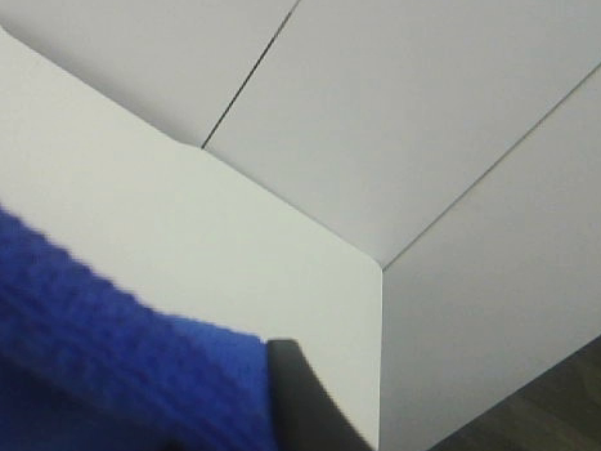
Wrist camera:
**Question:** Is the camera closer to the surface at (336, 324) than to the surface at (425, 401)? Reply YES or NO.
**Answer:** YES.

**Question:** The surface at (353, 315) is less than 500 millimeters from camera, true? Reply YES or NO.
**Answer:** NO.

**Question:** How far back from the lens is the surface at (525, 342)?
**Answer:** 1121 millimeters.

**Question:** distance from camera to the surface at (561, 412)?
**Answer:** 2389 millimeters.

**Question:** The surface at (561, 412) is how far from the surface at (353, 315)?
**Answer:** 1737 millimeters.

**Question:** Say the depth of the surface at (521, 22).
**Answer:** 817 millimeters.

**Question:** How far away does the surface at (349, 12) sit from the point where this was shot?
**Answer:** 840 millimeters.

